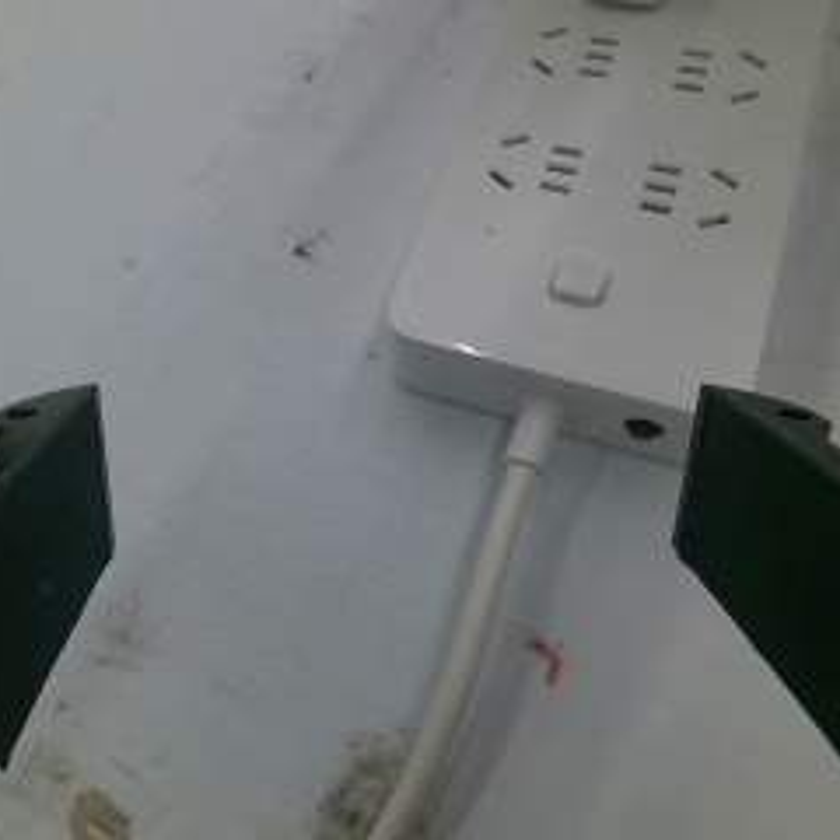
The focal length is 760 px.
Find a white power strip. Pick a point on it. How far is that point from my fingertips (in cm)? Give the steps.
Where the fingertips would meet: pixel (390, 470), depth ~ 11.4 cm
White power strip: pixel (586, 288), depth ~ 18.1 cm
Forward = object depth - fingertip depth = 18.1 - 11.4 = 6.7 cm
Right of the fingertips ~ 5.2 cm
Down from the fingertips ~ -3.9 cm
Distance = sqrt(forward**2 + right**2 + down**2) = sqrt(6.7**2 + 5.2**2 + (-3.9)**2) = 9.3 cm
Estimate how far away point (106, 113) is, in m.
0.28
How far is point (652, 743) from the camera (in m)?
0.17
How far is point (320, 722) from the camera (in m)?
0.18
